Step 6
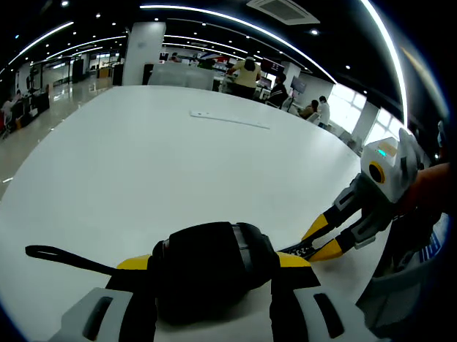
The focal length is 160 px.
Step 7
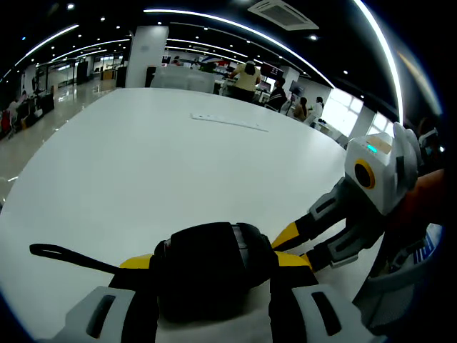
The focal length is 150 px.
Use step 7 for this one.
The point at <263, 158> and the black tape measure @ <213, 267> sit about 0.326 meters from each other.
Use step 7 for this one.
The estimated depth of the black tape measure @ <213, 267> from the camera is 0.067 meters.
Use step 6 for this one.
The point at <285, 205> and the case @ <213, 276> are 0.211 meters apart.
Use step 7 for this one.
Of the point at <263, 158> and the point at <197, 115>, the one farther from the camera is the point at <197, 115>.
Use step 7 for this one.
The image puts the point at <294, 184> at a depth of 0.313 meters.
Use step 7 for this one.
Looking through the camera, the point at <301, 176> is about 0.353 meters away.
